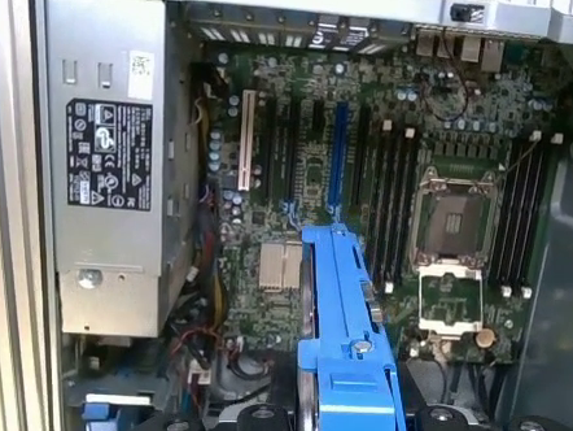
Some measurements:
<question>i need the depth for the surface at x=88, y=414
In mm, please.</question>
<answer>355</answer>
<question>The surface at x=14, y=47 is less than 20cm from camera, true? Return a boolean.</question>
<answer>False</answer>
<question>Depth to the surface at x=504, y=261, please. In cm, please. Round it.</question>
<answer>48</answer>
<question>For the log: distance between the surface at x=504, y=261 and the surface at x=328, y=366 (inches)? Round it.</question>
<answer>16</answer>
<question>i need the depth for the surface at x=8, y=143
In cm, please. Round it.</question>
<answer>48</answer>
